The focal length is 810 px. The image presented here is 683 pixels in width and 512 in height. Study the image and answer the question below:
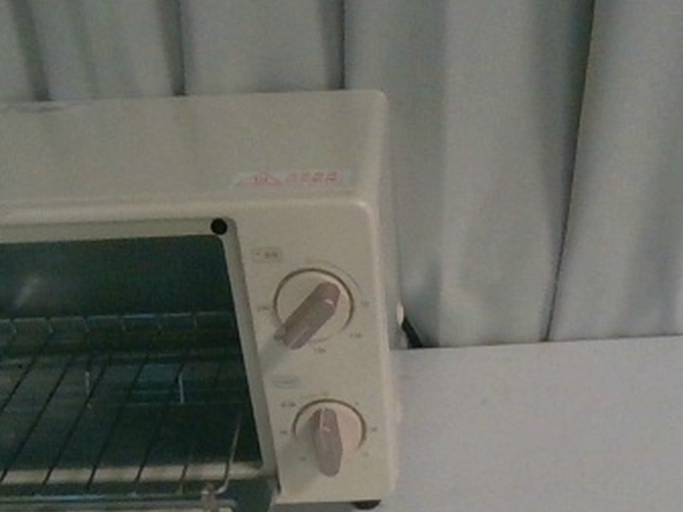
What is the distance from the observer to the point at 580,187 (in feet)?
1.749

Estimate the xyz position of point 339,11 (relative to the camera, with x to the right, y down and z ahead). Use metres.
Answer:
(0.000, -0.152, 0.525)

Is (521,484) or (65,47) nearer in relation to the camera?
(521,484)

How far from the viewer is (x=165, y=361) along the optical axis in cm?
54.5

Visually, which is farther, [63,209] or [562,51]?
[562,51]

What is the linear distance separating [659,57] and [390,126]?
0.173 meters

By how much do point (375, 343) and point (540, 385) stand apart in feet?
0.710

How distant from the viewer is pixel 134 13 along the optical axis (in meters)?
0.531

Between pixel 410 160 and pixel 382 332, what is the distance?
182mm

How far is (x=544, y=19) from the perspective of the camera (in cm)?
50.0

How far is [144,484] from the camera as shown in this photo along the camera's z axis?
17.48 inches

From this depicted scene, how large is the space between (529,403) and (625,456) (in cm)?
8.0

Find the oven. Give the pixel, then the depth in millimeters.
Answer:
(78,211), 380 millimeters

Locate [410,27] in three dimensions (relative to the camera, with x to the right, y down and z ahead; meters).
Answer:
(0.043, -0.139, 0.508)

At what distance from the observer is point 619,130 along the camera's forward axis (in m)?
0.509

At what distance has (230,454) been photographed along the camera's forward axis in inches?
17.29

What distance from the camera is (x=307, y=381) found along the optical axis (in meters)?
0.406

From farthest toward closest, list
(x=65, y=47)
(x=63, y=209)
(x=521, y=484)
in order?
(x=65, y=47), (x=521, y=484), (x=63, y=209)
